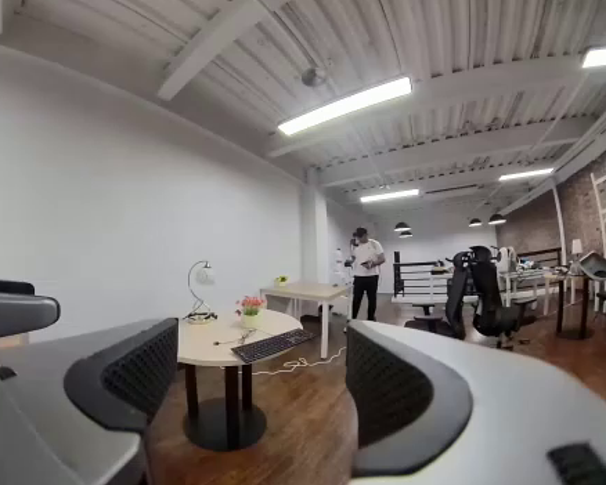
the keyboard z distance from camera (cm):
96
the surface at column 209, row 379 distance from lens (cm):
172
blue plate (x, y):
Not in view.
